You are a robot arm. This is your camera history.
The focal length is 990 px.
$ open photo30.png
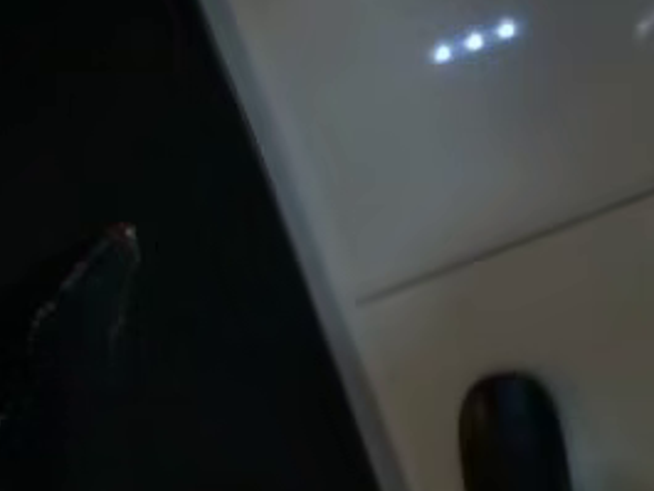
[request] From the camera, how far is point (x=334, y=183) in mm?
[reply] Roughly 692 millimetres
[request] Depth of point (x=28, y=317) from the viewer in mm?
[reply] Roughly 86 millimetres
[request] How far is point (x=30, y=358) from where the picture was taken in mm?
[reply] Roughly 83 millimetres
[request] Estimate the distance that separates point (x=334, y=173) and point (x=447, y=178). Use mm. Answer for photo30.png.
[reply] Roughly 79 millimetres
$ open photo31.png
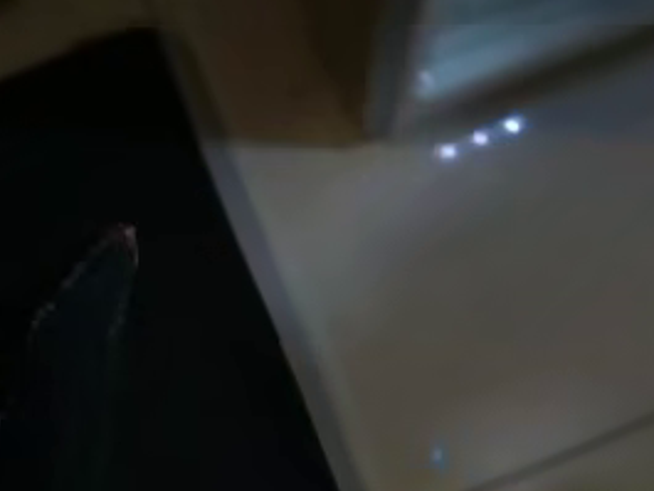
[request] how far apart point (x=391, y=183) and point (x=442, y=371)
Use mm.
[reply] Roughly 133 millimetres
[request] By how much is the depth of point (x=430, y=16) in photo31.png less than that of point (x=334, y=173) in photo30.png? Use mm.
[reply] 283 millimetres
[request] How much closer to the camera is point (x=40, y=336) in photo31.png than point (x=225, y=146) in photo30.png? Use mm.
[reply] 610 millimetres
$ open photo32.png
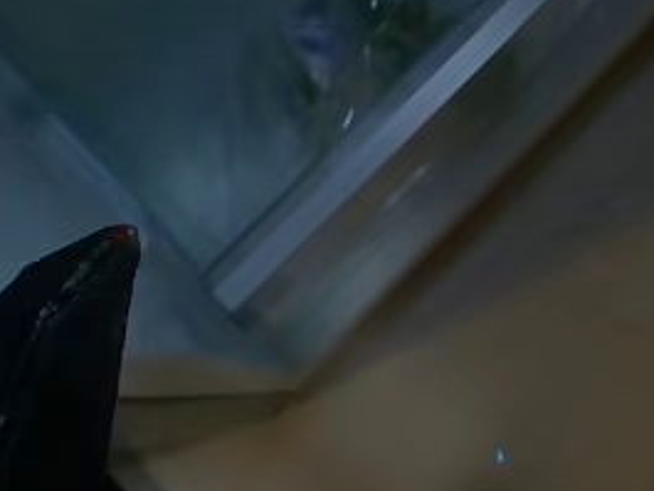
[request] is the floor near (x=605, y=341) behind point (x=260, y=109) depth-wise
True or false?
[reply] True
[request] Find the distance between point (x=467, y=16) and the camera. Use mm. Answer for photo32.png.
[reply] Roughly 425 millimetres
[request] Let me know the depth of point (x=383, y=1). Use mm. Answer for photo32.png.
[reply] Roughly 540 millimetres
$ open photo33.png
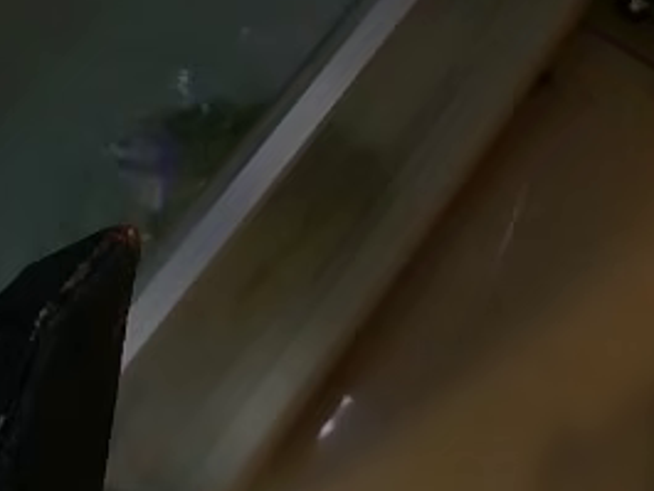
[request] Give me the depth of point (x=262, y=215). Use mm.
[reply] Roughly 357 millimetres
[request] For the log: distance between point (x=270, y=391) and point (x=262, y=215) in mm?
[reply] Roughly 193 millimetres
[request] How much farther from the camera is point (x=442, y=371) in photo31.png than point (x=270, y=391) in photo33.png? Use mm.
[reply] 156 millimetres
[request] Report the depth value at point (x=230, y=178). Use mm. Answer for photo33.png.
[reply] Roughly 350 millimetres
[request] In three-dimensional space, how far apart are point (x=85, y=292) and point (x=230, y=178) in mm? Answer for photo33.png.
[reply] Roughly 257 millimetres
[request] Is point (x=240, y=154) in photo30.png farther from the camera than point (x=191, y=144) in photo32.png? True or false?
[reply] True
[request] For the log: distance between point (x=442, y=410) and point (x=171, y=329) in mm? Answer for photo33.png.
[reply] Roughly 308 millimetres
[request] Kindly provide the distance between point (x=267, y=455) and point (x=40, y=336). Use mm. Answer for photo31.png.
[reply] Roughly 610 millimetres
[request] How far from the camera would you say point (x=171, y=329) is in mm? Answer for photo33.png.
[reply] Roughly 341 millimetres
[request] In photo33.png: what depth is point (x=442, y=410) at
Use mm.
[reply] Roughly 615 millimetres
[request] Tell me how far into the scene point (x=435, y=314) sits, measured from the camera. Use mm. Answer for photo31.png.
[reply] Roughly 687 millimetres
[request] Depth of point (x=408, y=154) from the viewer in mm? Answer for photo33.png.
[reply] Roughly 529 millimetres
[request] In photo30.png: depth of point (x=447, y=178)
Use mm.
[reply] Roughly 691 millimetres
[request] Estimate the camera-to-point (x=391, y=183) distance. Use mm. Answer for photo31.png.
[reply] Roughly 692 millimetres
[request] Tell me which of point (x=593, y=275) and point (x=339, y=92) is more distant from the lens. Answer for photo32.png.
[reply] Point (x=593, y=275)
